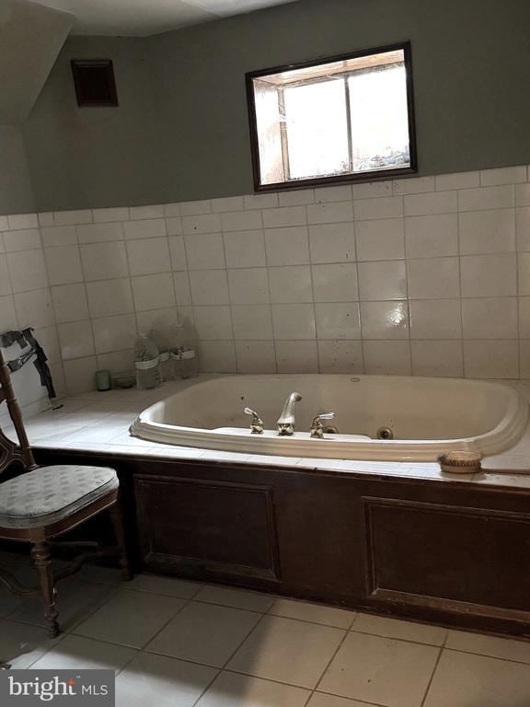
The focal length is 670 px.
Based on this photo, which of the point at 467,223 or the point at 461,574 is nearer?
the point at 461,574

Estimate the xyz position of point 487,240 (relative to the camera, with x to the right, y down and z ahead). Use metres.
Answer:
(0.90, -0.46, 2.72)

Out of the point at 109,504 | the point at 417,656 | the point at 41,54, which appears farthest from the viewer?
the point at 41,54

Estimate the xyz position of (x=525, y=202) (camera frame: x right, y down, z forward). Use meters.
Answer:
(1.02, -0.59, 2.62)

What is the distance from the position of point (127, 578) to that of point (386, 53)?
2.32 metres

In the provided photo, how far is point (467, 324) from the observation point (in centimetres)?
283

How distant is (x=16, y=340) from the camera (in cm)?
293

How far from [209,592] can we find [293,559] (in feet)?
1.18

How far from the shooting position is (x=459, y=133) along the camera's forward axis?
2674 millimetres

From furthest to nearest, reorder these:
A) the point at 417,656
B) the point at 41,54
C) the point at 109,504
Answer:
the point at 41,54, the point at 109,504, the point at 417,656

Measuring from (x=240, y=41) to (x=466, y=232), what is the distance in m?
1.31

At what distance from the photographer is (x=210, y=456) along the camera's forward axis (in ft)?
7.72

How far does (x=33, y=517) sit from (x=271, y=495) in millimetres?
766

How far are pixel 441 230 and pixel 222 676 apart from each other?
188cm

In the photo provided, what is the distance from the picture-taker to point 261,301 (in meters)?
3.22

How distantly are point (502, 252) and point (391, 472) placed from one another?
1.16 meters

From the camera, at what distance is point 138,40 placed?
3166 millimetres

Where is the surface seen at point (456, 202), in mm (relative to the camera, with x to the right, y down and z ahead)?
(785, -619, 2736)

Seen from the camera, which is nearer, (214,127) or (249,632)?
(249,632)

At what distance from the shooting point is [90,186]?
3.17 meters

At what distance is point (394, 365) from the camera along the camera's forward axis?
9.85ft

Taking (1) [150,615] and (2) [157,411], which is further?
(2) [157,411]

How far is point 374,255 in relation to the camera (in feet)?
9.62
